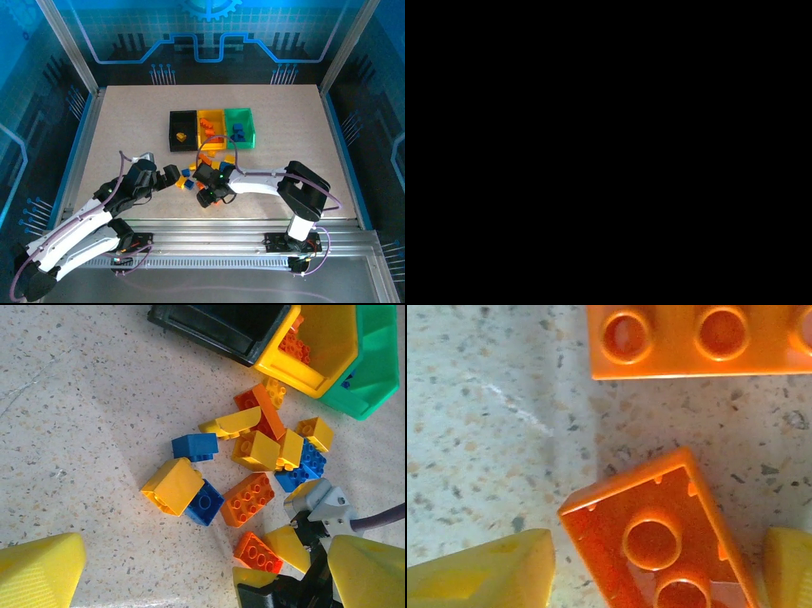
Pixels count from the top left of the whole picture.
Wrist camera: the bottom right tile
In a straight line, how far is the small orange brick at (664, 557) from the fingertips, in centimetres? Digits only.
1.1

